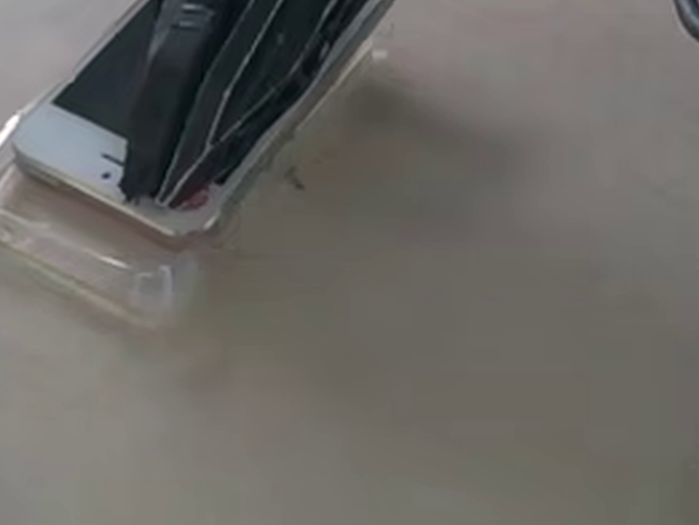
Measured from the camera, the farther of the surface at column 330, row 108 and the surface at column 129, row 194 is the surface at column 330, row 108.
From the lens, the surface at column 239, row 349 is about 21 centimetres away.
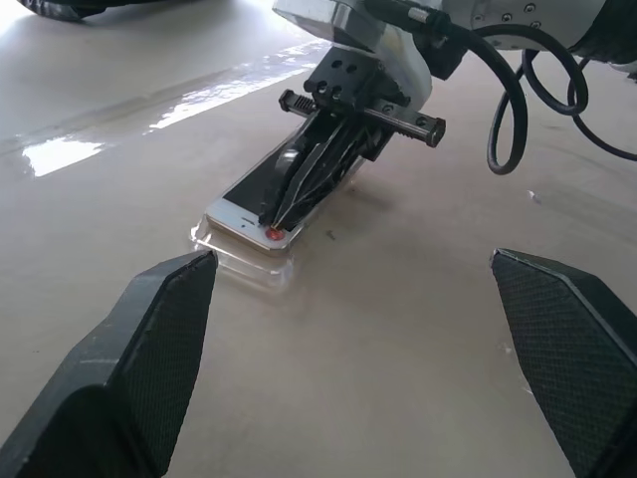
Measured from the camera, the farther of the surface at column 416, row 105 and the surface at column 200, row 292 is the surface at column 416, row 105.
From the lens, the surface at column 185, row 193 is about 23 centimetres away.
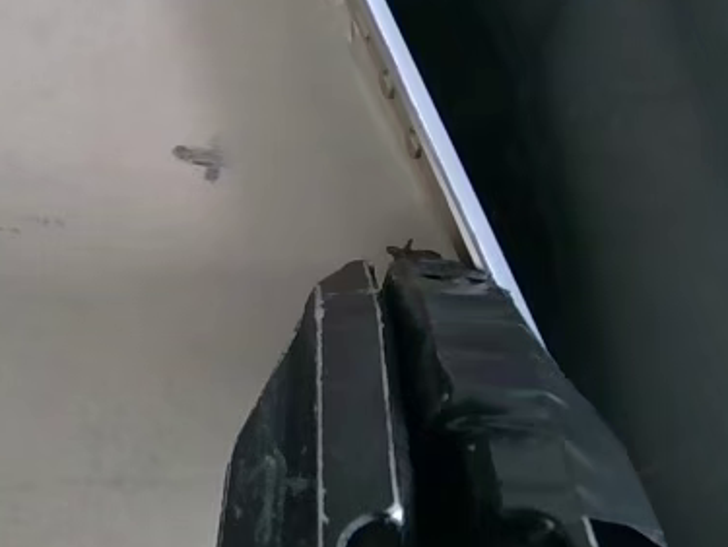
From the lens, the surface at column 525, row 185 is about 10 centimetres away.
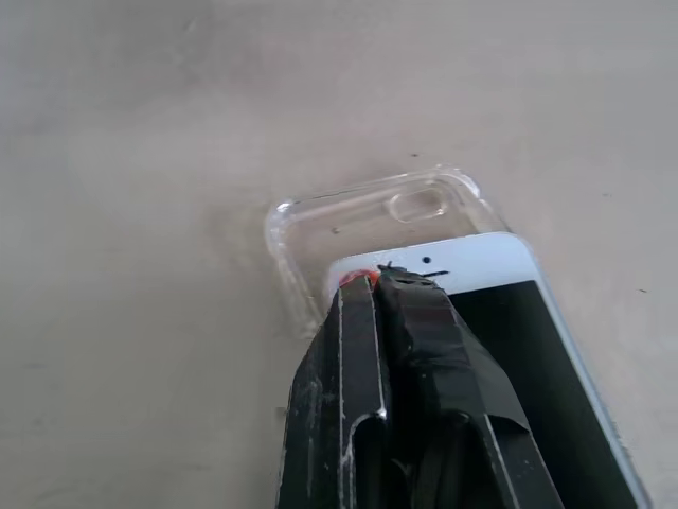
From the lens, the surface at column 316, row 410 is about 6 centimetres away.
